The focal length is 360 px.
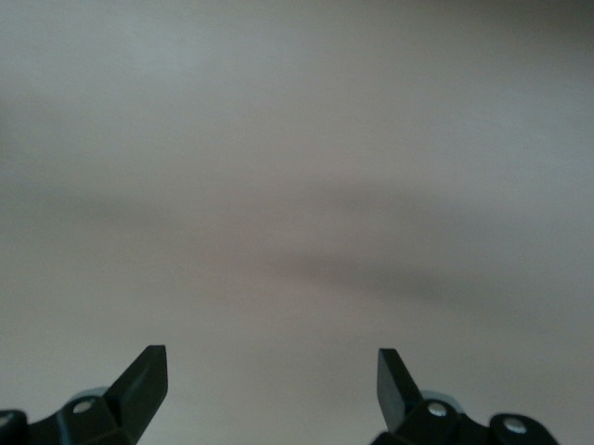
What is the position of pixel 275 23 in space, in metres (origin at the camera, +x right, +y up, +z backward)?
(-0.026, 0.216, -0.384)

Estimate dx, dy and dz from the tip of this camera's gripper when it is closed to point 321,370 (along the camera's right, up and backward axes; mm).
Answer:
(41, -141, -328)

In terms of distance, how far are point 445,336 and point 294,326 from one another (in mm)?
202

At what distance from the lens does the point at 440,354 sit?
48.3 cm

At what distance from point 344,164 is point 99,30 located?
1.016 feet

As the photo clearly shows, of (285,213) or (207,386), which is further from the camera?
(207,386)

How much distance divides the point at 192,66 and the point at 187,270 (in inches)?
9.60

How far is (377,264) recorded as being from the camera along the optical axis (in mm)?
457

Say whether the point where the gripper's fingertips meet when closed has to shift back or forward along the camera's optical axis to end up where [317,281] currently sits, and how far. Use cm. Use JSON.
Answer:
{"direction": "forward", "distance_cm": 29.4}

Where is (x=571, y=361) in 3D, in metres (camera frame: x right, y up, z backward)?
(0.369, -0.187, -0.483)

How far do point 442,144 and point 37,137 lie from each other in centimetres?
47.8

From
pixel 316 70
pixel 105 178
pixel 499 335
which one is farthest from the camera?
pixel 499 335

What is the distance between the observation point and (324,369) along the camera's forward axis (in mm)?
491

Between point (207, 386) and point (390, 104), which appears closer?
point (390, 104)

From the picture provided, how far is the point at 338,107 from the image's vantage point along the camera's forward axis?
40.9 centimetres

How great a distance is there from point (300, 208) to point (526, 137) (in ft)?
0.912

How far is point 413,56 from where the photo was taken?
391mm

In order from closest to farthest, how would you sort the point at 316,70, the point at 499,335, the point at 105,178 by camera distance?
the point at 316,70, the point at 105,178, the point at 499,335

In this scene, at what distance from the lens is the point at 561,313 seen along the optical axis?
467 millimetres

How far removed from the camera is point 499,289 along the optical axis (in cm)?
46.4

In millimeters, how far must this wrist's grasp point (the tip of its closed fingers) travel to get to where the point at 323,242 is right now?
285

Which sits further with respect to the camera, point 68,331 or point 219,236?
point 68,331

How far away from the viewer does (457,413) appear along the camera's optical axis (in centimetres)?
10.2

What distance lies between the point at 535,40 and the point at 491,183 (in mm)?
158

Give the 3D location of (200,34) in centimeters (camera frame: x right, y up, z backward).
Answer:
(-10.7, 20.6, -38.7)

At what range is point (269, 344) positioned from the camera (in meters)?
0.482

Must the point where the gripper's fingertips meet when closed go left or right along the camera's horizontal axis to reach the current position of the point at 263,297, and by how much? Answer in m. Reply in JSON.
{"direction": "left", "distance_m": 0.036}
